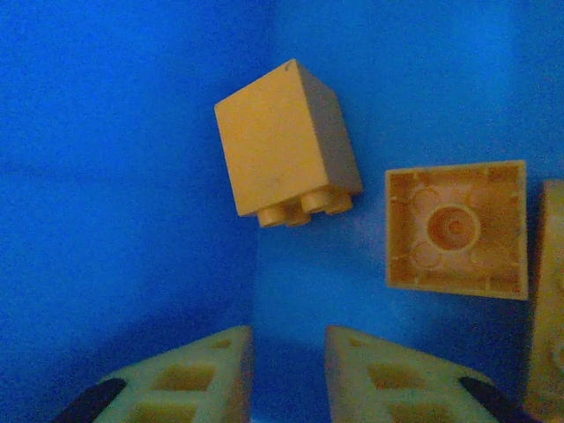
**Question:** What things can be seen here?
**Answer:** Three orange-yellow toy bricks, a blue surface and two gripper fingers.

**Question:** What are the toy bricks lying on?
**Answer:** A blue surface.

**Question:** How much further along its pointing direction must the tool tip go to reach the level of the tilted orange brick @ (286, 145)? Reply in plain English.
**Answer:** Around 1.1 inches forward.

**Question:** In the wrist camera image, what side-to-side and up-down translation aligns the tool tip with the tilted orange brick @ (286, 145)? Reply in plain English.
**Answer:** Move 0.0 inches left and 1.8 inches up.

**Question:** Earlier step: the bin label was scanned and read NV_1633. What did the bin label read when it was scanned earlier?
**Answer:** The bin label read NV_1633.

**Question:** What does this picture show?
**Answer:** A gripper's two fingers reach toward some orange-yellow toy bricks lying on a blue surface.

